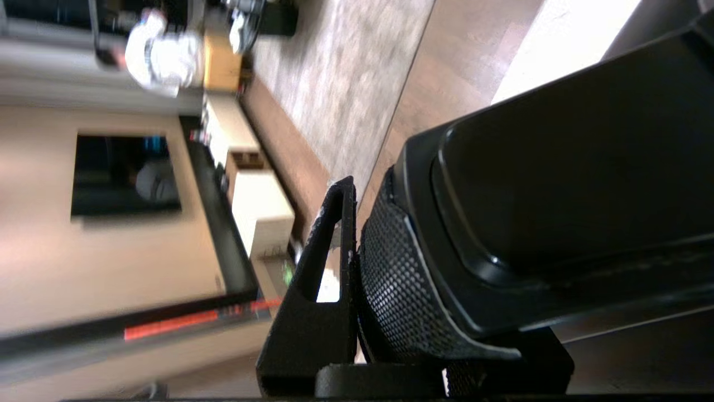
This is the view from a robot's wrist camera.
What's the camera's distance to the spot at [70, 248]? Roughly 2.47 m from the viewpoint.
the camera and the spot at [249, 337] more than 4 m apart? no
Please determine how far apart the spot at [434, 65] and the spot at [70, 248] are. approx 2.67 m
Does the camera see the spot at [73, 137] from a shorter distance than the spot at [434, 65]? no
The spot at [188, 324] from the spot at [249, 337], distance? That's roughly 0.41 m.
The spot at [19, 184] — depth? I'd estimate 2.76 m.
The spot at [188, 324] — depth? 2.35 m, roughly.
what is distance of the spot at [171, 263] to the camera The camera is 2.65 m from the spot at [171, 263].
